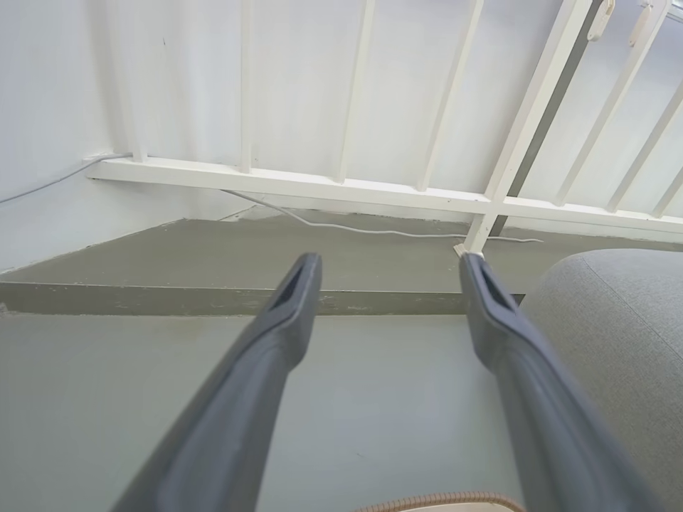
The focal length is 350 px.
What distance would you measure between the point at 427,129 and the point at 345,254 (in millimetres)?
418

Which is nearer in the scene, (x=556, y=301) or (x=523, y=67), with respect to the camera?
(x=556, y=301)

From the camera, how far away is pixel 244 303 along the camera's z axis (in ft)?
2.374

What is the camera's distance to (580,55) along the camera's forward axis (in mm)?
784

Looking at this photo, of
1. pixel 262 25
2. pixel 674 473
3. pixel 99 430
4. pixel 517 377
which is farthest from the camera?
pixel 262 25

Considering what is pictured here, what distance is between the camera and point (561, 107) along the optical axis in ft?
2.859

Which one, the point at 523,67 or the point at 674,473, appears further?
the point at 523,67

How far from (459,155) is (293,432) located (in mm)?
811

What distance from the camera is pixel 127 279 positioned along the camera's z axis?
0.678m

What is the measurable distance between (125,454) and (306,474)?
25.7 cm

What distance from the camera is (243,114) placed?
63.2cm

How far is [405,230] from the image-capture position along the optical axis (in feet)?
3.232

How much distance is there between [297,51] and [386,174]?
0.388 metres

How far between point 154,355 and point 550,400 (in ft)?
2.317

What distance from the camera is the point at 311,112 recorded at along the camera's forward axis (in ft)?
2.856

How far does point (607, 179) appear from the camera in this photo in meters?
0.903

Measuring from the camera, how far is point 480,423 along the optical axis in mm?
620

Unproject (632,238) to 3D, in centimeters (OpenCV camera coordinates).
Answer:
(97.3, -5.7, 105.3)

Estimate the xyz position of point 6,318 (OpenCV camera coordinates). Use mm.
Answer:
(-602, 112, 655)

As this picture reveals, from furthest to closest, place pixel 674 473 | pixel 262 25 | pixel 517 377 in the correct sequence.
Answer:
pixel 262 25 > pixel 674 473 > pixel 517 377

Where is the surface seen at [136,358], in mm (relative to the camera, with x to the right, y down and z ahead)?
(-356, 177, 637)

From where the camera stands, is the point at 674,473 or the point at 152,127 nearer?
the point at 674,473

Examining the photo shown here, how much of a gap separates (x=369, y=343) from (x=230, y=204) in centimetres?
48.6
